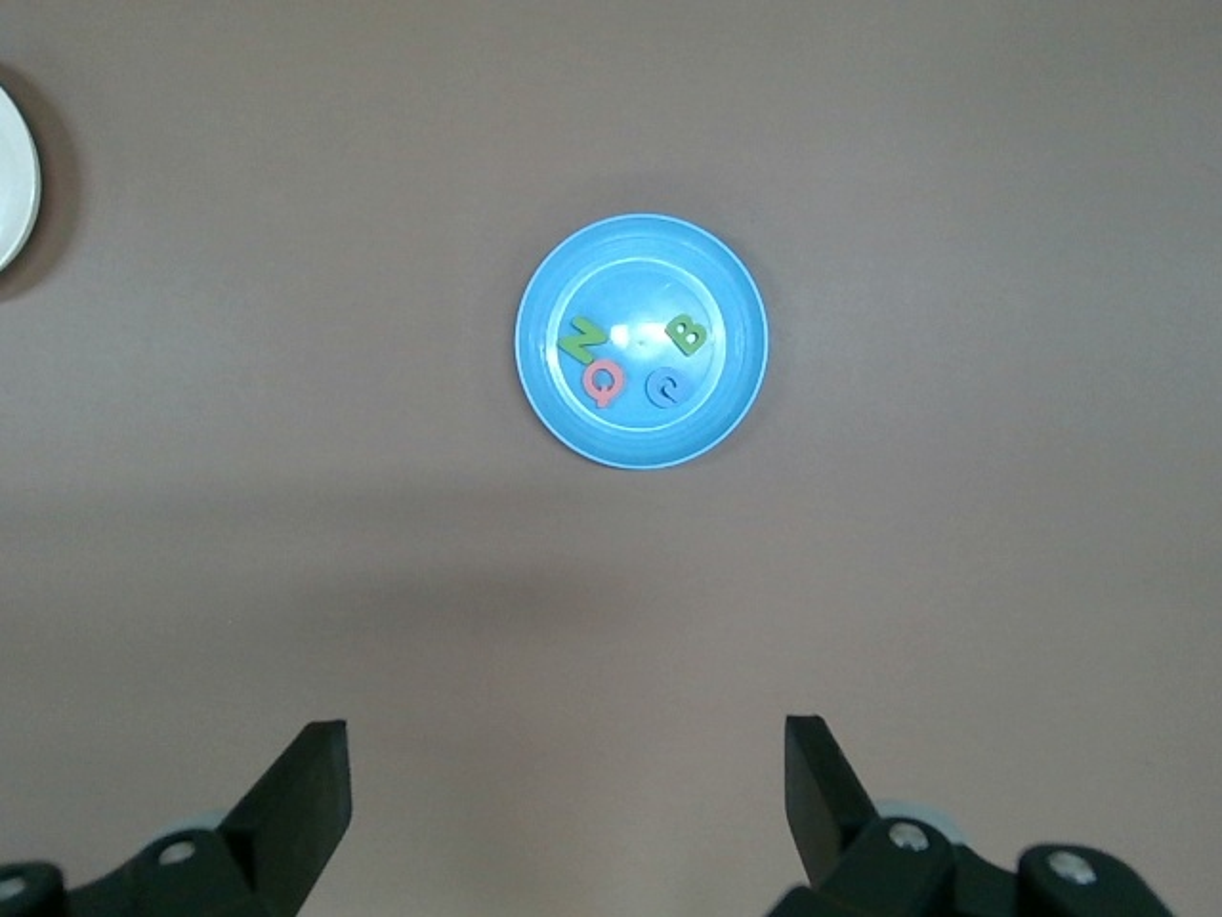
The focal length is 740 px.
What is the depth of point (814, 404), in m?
0.60
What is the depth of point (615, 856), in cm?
64.3
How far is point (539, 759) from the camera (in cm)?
63.6
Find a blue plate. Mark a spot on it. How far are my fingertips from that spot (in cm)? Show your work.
Where the fingertips would meet: at (566, 730), depth ≈ 16.4 cm
Blue plate: at (642, 325), depth ≈ 59.2 cm
Ahead = object depth - fingertip depth = 59.2 - 16.4 = 42.8 cm
Right of the fingertips ≈ 3.2 cm
Down from the fingertips ≈ -16.8 cm
Straight-line distance = √(ahead² + right² + down²) = √(42.8² + 3.2² + (-16.8)²) = 46.1 cm
